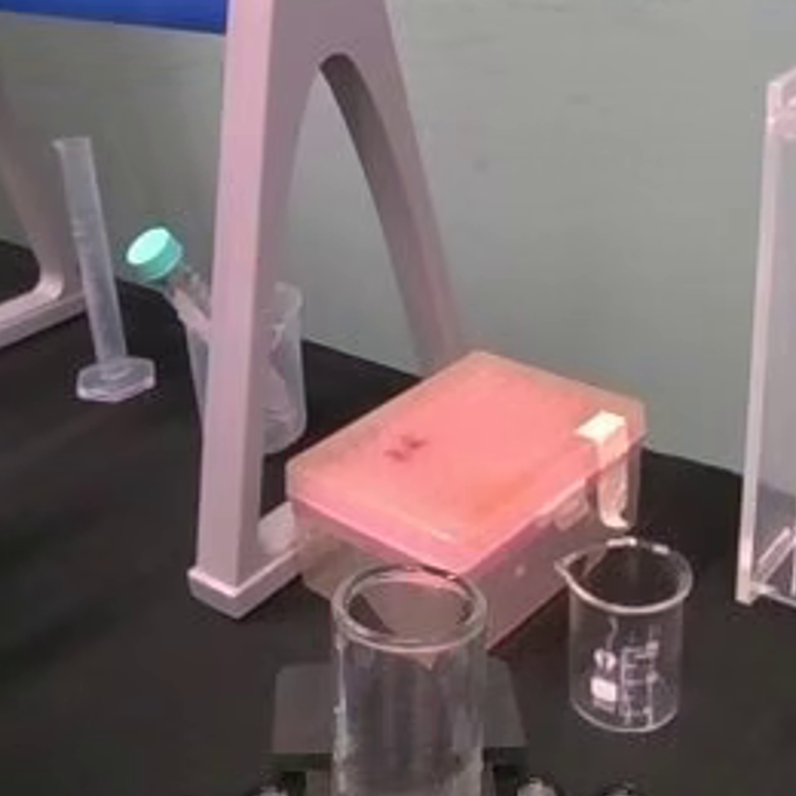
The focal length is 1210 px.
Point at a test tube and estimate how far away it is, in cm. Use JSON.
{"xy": [408, 776], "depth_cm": 14.1}
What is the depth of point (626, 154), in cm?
78.5
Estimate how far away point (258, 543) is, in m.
0.452
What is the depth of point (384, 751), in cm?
14.1
